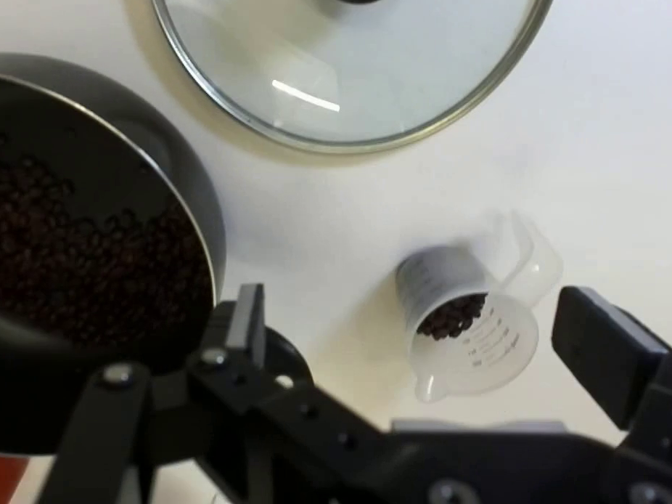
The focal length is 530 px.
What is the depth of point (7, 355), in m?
0.402
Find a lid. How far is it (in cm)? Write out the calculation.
Position in the image: (344, 76)
Opposite edges: (185, 67), (511, 67)
Apparent span = 511 - 185 = 326 px
Real span ~ 21.0 cm
Depth = focal length * real span / apparent span = 530 * 21.0 / 326 = 34.1 cm
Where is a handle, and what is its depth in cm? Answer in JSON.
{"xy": [534, 276], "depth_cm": 42.0}
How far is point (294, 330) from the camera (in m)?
0.436
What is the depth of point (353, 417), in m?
0.091
